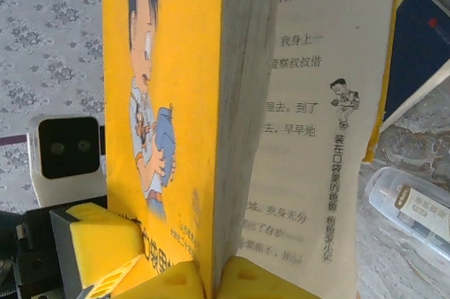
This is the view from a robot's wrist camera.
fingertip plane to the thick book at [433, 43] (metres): 0.206
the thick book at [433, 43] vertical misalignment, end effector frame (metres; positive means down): -0.038
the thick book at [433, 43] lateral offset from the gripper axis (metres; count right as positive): 0.181
